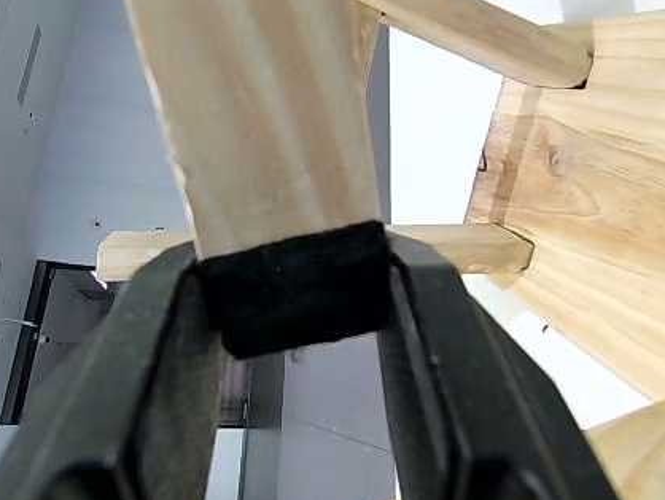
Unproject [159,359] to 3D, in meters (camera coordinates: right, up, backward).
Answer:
(-0.023, -0.014, -0.064)

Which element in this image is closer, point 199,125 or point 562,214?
point 199,125

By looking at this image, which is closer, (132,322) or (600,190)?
(132,322)

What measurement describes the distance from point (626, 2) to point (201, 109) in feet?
0.898

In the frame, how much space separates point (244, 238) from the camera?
8.1 centimetres

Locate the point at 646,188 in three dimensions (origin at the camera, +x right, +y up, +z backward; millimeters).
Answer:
(127, 25, -195)

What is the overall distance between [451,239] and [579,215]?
61mm

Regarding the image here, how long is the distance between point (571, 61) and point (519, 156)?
2.36 inches

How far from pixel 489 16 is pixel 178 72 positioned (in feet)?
0.629

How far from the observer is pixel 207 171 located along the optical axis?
7.9cm

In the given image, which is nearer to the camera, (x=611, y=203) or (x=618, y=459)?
(x=618, y=459)

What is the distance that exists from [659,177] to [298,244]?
17.6 centimetres

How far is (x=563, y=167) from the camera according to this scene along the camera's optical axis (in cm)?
24.2

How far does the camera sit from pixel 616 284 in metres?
0.206

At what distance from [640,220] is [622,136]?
40 mm

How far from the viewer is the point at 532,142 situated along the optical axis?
26.7 cm

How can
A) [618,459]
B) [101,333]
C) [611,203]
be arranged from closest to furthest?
[101,333], [618,459], [611,203]

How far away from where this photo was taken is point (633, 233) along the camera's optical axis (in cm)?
20.0

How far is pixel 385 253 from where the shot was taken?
8.4 centimetres

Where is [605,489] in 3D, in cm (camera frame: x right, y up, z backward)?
(2.9, -2.5, -5.2)

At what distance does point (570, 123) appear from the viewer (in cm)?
24.1

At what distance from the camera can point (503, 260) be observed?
260 millimetres

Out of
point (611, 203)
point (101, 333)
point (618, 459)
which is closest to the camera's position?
point (101, 333)
